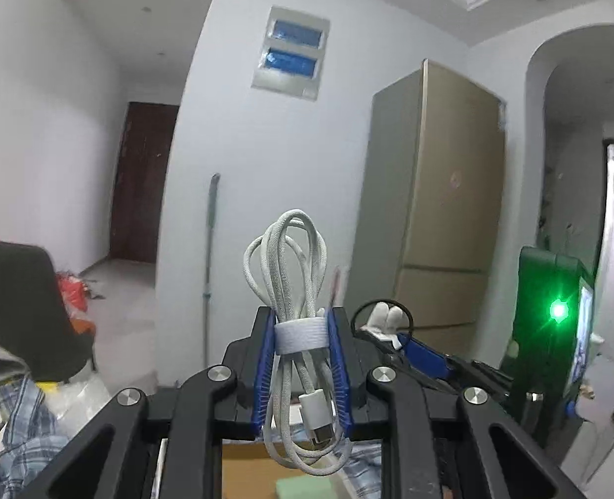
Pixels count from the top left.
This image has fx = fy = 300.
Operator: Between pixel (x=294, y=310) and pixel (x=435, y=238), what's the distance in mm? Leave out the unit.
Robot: 1094
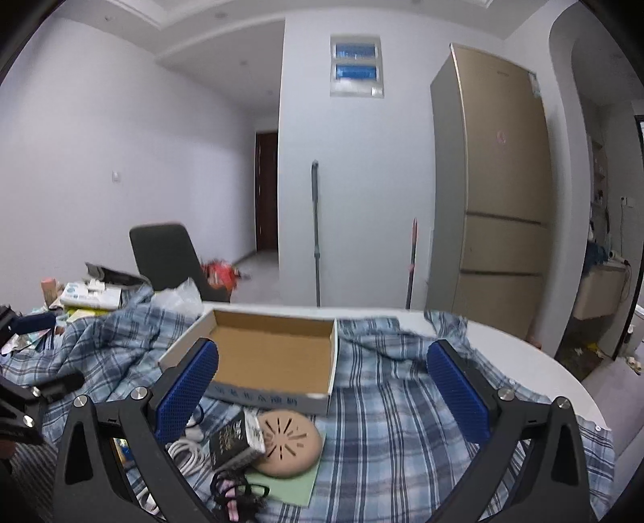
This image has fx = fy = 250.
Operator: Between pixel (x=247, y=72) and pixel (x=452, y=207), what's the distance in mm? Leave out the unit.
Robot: 2544
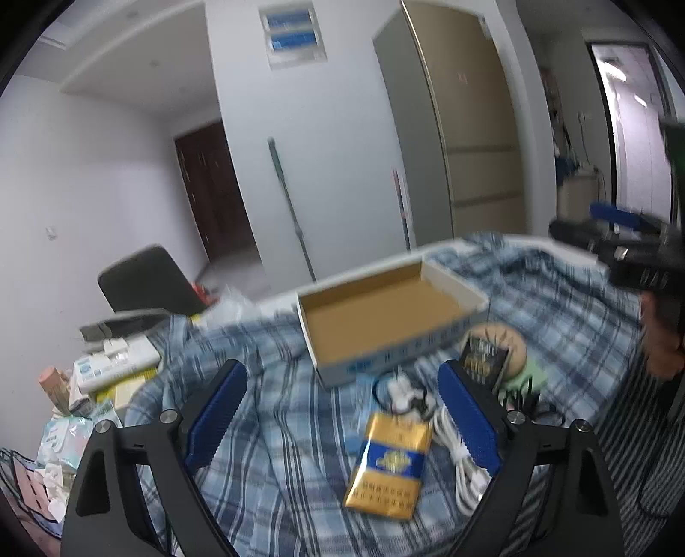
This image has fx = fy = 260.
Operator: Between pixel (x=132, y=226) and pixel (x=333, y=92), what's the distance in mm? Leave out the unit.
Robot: 2128
